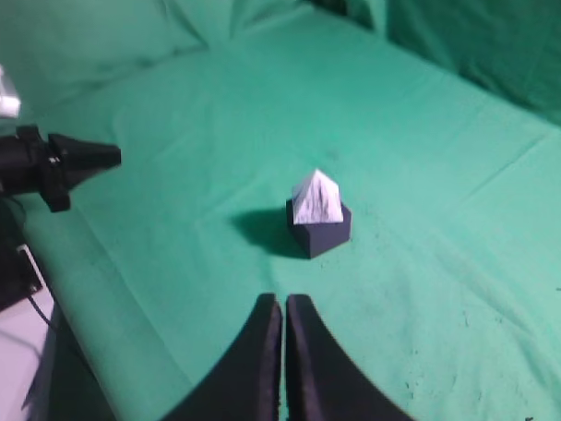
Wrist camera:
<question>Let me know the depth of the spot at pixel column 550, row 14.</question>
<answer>0.641 m</answer>
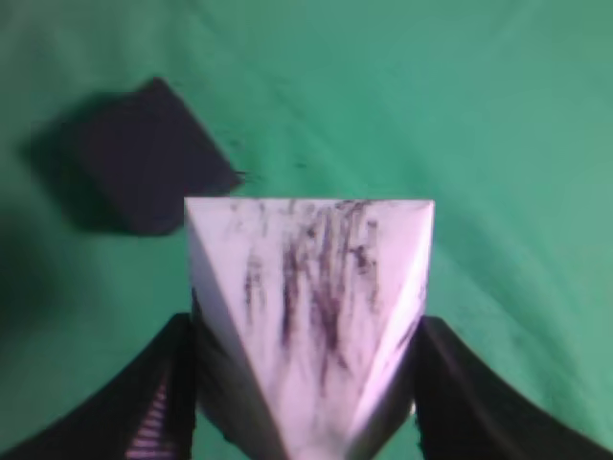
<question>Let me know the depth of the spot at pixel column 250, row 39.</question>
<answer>0.329 m</answer>
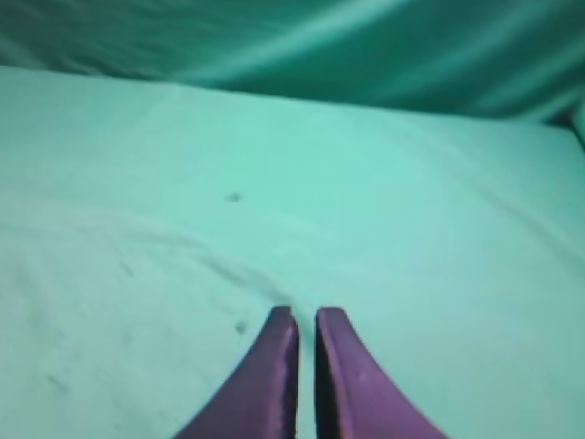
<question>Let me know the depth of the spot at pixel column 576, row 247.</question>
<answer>0.442 m</answer>
